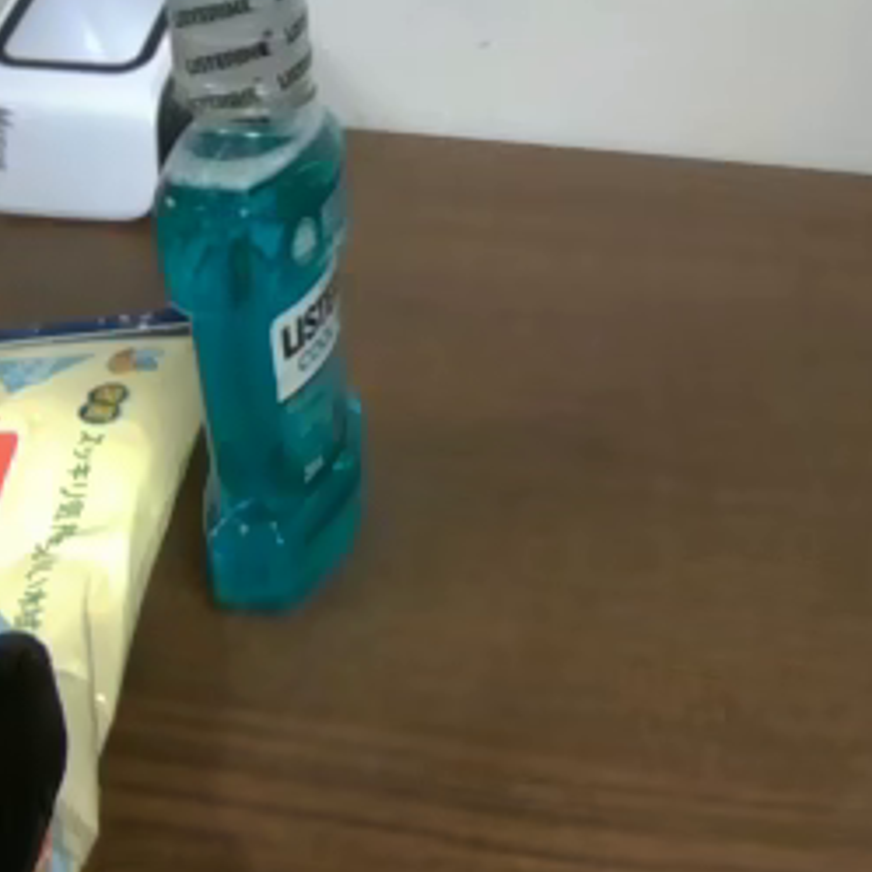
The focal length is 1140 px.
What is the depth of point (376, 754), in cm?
28.7
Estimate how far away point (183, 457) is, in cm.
34.8
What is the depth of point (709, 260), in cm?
53.4
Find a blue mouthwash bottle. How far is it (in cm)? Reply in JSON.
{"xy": [267, 288], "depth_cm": 27.6}
